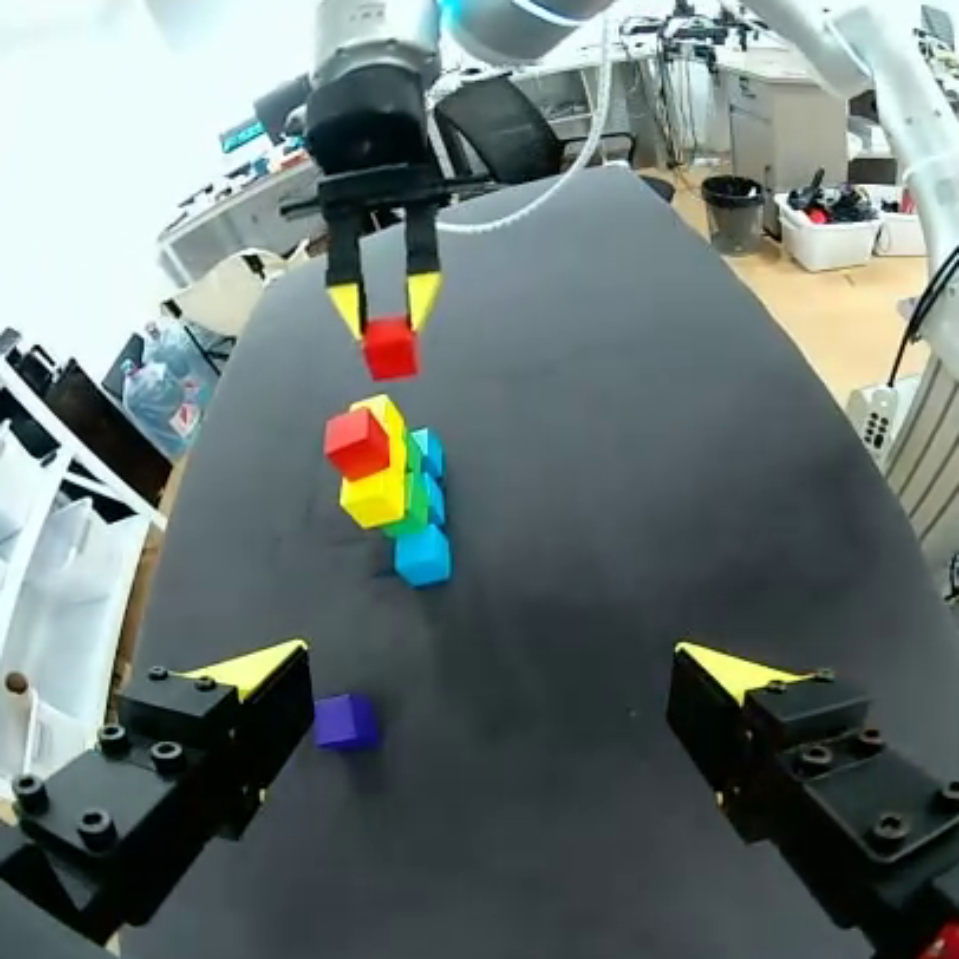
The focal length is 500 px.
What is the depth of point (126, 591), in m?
1.35
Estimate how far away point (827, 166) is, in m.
1.40
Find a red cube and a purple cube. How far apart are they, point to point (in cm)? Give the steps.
Red cube: at (388, 346), depth ≈ 29.4 cm
Purple cube: at (341, 719), depth ≈ 27.1 cm
Difference across the image ≈ 23.2 cm
Depth difference = 29.4 − 27.1 = 2.3 cm
Total distance = √(difference across the image² + depth difference²) = √(23.2² + 2.3²) = 23.3 cm
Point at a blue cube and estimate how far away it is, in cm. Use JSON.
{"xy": [421, 558], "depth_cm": 32.8}
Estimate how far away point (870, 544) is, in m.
0.26
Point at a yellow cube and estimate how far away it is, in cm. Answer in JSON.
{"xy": [374, 499], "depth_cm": 29.8}
